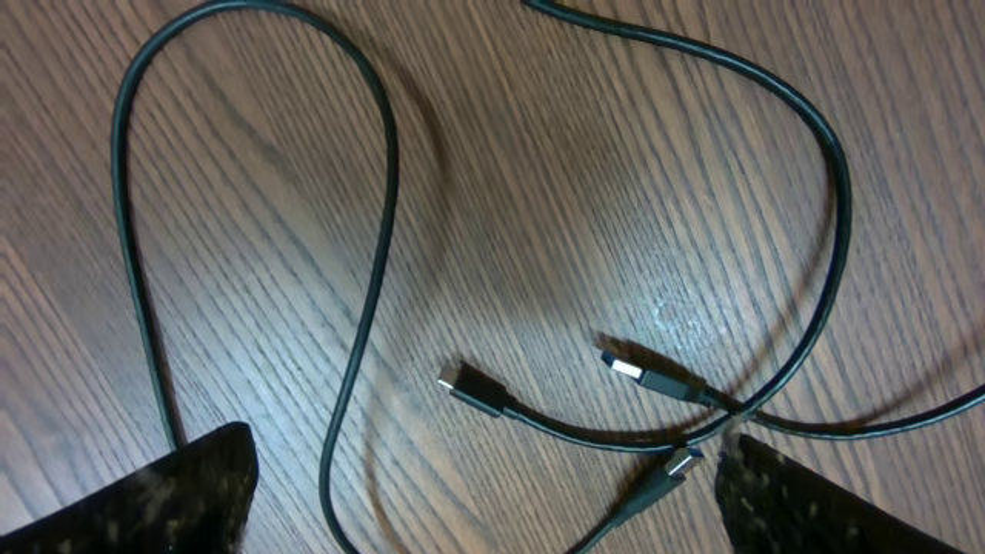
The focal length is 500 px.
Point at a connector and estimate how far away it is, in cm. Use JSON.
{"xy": [477, 390], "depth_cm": 20.1}
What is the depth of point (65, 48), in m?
0.188
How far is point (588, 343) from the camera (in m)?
0.202
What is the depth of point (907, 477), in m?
0.207
